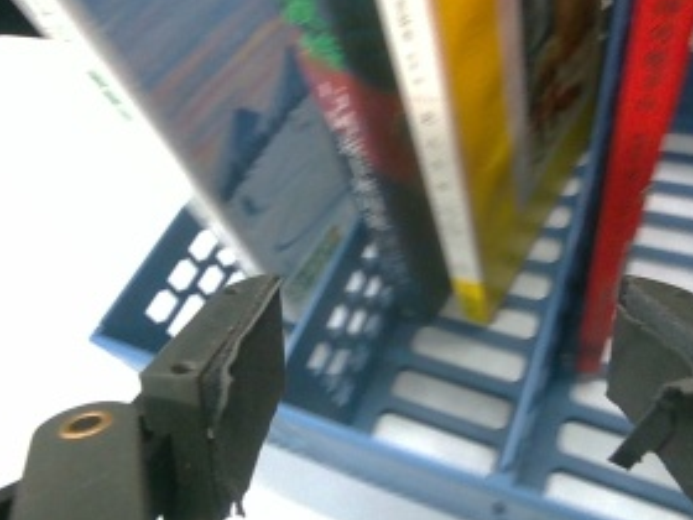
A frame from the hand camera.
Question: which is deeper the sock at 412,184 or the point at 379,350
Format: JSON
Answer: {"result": null}

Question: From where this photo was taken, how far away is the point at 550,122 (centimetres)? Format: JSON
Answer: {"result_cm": 24.8}

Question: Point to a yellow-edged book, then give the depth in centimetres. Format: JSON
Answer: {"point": [456, 134], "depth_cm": 17.1}

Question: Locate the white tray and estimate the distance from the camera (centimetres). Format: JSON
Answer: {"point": null, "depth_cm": null}

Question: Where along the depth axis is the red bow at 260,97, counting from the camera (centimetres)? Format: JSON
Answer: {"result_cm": null}

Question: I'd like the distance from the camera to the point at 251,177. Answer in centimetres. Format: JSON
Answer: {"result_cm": 23.6}

